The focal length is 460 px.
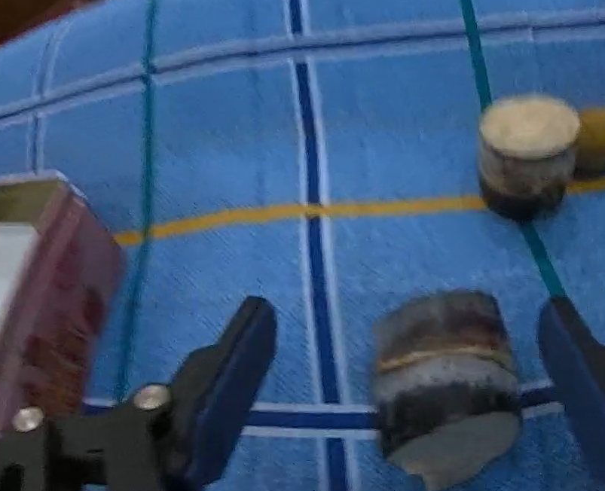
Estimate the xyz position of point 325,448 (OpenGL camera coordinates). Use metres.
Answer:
(0.004, -0.059, -0.124)

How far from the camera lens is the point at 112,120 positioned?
8.47 inches

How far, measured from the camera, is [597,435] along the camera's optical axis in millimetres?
66

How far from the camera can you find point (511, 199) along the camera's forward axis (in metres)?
0.149

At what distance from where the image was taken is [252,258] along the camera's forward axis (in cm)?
17.4

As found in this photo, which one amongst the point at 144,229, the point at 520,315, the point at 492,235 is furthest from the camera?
the point at 144,229

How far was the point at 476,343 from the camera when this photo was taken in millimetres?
103

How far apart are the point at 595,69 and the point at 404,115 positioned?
0.091 meters

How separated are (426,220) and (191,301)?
9.3 cm

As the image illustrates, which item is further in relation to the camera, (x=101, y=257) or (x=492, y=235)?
(x=101, y=257)

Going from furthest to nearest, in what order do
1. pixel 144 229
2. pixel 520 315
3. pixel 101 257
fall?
pixel 144 229 > pixel 101 257 > pixel 520 315

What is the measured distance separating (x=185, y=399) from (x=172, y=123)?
0.520ft

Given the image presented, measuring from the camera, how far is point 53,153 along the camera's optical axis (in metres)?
0.222

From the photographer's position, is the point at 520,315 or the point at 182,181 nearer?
the point at 520,315

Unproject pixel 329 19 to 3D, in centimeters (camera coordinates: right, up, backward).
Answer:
(0.9, 10.1, -19.1)

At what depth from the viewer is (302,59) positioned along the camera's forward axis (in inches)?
7.68

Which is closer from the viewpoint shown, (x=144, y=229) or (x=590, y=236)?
(x=590, y=236)

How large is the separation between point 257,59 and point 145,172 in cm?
7.5

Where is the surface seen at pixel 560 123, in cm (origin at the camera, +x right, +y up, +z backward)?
(8.6, 4.1, -13.4)

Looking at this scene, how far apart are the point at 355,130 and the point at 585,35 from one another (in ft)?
0.377

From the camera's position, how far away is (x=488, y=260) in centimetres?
15.0

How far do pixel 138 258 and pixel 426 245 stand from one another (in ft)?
0.398

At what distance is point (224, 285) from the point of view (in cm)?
17.0
